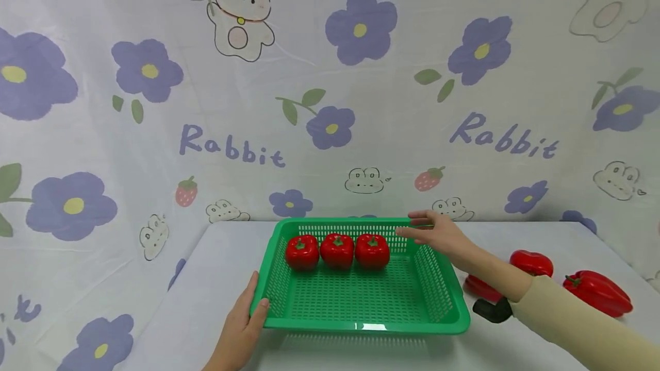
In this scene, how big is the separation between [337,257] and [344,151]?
0.856 ft

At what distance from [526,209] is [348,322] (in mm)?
594

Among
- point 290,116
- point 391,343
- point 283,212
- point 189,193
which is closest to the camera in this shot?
point 391,343

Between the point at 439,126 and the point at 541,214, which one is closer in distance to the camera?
the point at 439,126

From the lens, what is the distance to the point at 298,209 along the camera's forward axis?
2.440 ft

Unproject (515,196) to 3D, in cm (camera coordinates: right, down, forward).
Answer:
(49.6, 3.6, 69.9)

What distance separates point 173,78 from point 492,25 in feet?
1.96

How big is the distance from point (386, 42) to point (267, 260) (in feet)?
1.64

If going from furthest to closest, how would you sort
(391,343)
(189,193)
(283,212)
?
(283,212) → (189,193) → (391,343)

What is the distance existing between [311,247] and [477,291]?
343 mm

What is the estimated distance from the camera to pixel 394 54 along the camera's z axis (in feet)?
1.60

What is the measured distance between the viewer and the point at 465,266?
40.9 cm

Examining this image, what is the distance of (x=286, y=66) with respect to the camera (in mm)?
511

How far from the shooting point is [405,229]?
1.510ft

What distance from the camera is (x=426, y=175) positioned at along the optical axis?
0.65 meters

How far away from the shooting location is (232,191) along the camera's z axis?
73.9cm

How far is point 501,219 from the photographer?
2.498 ft

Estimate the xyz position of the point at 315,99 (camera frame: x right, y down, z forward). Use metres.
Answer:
(-0.018, -0.191, 0.541)

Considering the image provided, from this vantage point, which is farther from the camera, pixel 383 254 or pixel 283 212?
pixel 283 212

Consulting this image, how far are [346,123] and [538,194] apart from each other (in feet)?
1.84

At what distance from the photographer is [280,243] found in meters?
0.58

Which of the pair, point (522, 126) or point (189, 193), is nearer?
point (522, 126)

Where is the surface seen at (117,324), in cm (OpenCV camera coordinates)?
(-37.1, 27.9, 48.1)
